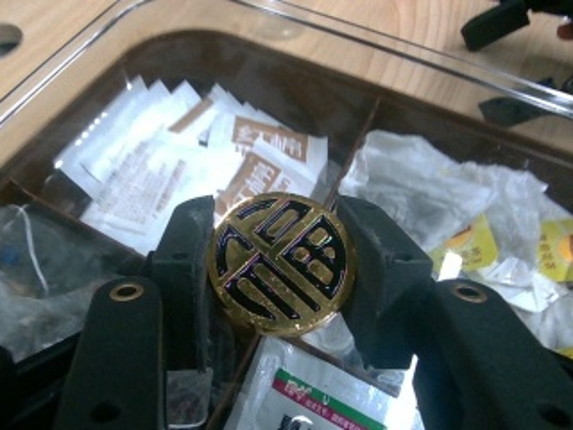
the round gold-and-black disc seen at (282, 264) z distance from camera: 4 in
